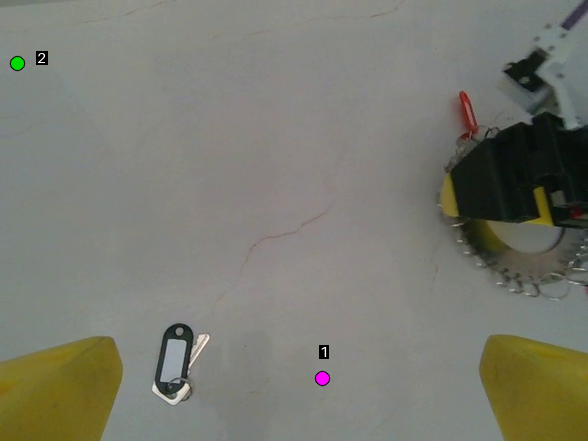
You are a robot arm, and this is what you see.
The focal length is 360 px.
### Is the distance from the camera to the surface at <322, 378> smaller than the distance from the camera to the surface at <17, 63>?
yes

